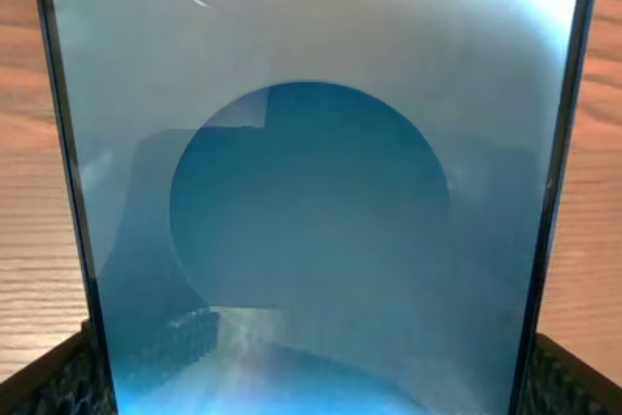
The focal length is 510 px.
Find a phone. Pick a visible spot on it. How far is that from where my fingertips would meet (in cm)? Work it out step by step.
Where the fingertips would meet: at (310, 364), depth ≈ 9.5 cm
Phone: at (316, 55), depth ≈ 7.0 cm
Ahead = object depth - fingertip depth = 7.0 - 9.5 = -2.5 cm
Right of the fingertips ≈ 0.1 cm
Down from the fingertips ≈ -5.2 cm
Straight-line distance = sqrt(ahead^2 + right^2 + down^2) = sqrt((-2.5)^2 + 0.1^2 + (-5.2)^2) = 5.8 cm
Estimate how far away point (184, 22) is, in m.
0.068
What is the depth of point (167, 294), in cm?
8.2
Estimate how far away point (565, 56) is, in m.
0.069
